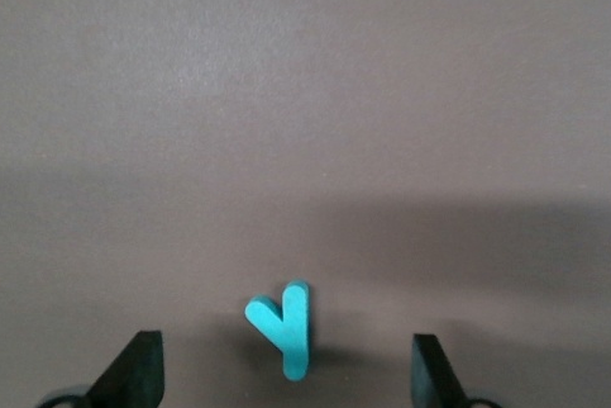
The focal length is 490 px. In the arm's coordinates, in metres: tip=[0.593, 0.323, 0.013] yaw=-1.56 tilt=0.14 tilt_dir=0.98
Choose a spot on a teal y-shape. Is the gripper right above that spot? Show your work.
Teal y-shape: at (283, 327)
Where the gripper would land: (296, 339)
Gap right in the picture: about -0.005 m
Gap up in the picture: about 0.004 m
Picture right, in the arm's axes = (cos(yaw), sin(yaw)) = (cos(-1.56), sin(-1.56)) = (0.011, -1.000)
Picture up, in the arm's axes = (-sin(yaw), cos(yaw)) = (1.000, 0.011)
Move = gap right * picture right + gap up * picture up = -0.005 * (0.011, -1.000) + 0.004 * (1.000, 0.011) = (0.004, 0.005) m
Target = tip + move = (0.593, 0.323) + (0.004, 0.005) = (0.597, 0.328) m
Length of the move = sqrt(0.004^2 + 0.005^2) = 0.006 m
Lined up (within 0.02 m)? 0.006 < 0.02, so yes
